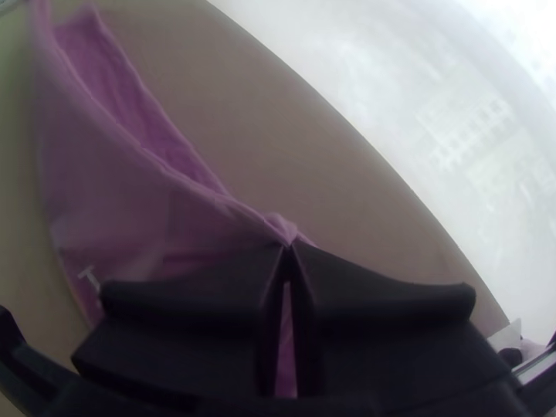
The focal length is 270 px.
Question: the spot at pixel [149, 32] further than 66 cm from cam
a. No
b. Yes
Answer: a.

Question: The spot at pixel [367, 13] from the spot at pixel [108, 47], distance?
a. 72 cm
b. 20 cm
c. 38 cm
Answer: c.

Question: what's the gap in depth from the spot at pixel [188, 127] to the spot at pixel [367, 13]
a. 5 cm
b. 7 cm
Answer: b.

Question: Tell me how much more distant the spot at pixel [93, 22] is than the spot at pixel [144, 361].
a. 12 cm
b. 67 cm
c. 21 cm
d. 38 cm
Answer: c.

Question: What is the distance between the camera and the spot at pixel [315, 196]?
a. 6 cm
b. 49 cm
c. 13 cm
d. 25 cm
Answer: d.

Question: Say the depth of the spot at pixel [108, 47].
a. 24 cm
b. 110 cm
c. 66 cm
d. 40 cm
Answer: a.

